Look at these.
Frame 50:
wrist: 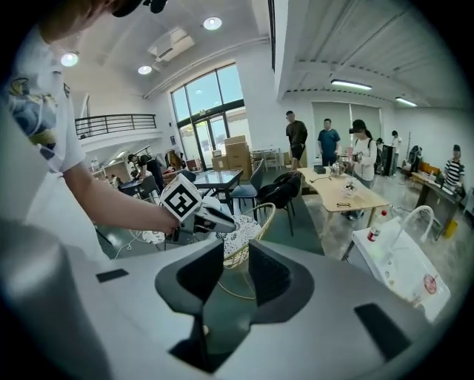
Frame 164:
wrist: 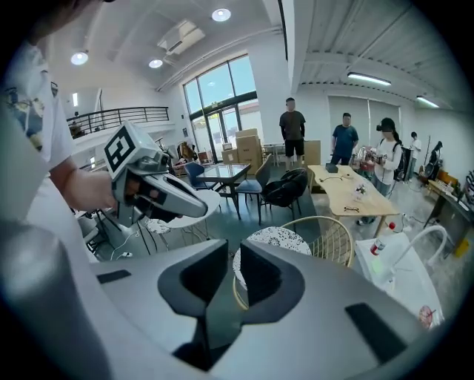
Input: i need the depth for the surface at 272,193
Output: About 1.02 m
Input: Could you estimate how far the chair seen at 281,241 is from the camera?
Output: About 0.60 m
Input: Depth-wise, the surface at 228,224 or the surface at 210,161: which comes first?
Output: The surface at 228,224
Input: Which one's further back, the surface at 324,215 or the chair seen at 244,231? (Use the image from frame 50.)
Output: The surface at 324,215
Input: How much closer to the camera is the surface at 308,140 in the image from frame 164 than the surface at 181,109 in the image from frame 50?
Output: 1.29 m
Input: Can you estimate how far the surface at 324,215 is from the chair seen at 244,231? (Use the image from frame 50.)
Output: About 1.80 m
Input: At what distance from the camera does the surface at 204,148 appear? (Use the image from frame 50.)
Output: About 5.17 m
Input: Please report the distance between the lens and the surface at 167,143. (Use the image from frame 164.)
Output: About 5.98 m
